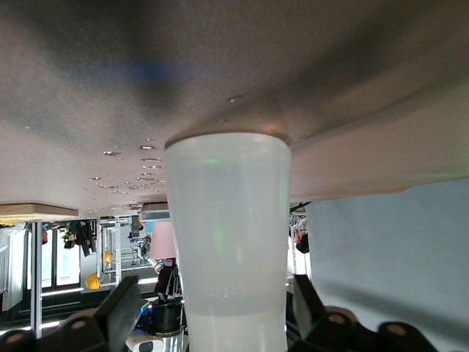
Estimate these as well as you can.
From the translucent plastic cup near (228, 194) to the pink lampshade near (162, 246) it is 543 mm.
